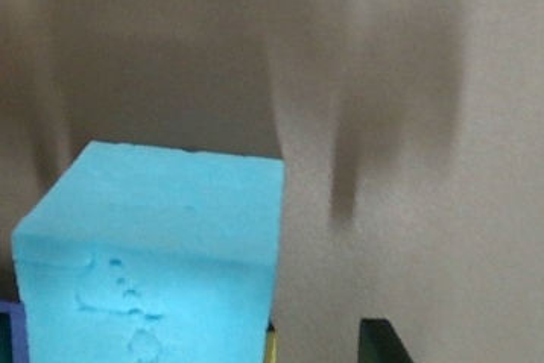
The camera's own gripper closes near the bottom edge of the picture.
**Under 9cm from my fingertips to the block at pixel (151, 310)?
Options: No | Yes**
Yes

